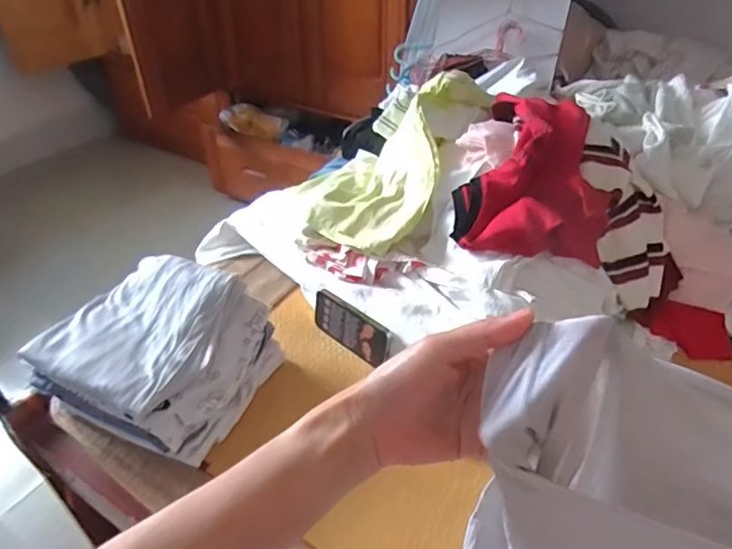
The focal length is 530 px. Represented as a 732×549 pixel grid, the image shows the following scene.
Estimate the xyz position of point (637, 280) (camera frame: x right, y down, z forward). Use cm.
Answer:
(40.1, 0.9, 78.0)

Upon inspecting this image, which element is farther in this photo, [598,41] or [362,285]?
[598,41]

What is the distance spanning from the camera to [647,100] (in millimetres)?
907

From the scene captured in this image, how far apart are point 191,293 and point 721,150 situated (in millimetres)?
852

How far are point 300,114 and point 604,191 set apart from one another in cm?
120.1

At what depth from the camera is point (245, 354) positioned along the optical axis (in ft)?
2.31

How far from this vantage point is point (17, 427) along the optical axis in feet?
2.43

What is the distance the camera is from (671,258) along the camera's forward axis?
2.665 ft

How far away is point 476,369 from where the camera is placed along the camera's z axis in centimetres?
30.6

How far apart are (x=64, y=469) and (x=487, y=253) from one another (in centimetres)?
65.6

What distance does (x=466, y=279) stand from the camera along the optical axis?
0.73 m

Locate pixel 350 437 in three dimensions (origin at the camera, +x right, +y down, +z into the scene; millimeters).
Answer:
(-9, 91, 295)

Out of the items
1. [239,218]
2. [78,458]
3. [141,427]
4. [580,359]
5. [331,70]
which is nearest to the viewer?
[580,359]

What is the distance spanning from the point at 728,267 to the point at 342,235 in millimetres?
592

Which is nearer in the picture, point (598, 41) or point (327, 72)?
point (598, 41)

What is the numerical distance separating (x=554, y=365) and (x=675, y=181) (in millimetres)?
675

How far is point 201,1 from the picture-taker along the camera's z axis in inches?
64.70

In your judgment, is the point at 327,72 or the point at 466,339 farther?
the point at 327,72

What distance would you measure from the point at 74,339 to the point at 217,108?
1.45m

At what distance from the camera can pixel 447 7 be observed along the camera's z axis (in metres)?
1.27

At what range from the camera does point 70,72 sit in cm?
220.8

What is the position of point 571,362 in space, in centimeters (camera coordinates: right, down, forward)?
(10.4, 4.5, 26.8)

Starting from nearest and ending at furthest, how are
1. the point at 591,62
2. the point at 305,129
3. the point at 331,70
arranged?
the point at 591,62 < the point at 331,70 < the point at 305,129
